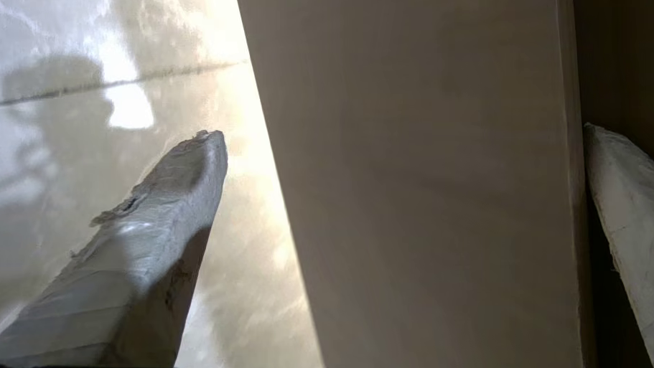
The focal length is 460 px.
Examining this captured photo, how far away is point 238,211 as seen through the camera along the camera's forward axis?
52.6cm

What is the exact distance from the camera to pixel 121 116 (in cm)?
47.0

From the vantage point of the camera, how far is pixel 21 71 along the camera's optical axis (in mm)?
436

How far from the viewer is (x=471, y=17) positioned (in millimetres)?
117

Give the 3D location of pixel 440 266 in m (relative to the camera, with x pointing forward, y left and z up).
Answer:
(0.161, -0.040, -0.029)

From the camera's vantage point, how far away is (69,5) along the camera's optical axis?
0.44m

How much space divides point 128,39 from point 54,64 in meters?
0.07

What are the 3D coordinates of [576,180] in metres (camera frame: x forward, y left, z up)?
(0.106, -0.060, 0.001)

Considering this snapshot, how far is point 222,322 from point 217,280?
5.1 cm

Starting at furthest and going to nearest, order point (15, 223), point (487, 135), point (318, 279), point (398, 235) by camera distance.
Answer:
1. point (15, 223)
2. point (318, 279)
3. point (398, 235)
4. point (487, 135)

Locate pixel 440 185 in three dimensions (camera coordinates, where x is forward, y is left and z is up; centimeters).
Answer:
(14.7, -3.7, 0.0)

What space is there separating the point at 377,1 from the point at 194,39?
0.38 metres

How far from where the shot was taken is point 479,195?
13.2cm

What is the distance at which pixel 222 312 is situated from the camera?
0.54 m

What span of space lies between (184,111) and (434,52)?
0.40 metres

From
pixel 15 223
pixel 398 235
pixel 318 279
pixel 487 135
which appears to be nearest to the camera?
pixel 487 135

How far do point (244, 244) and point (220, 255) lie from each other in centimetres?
2.9

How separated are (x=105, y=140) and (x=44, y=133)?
0.167ft

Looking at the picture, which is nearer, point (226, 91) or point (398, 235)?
point (398, 235)

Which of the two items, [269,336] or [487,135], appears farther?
[269,336]

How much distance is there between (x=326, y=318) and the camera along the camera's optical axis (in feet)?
0.90

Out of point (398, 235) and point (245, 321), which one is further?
point (245, 321)

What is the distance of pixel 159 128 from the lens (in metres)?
0.48
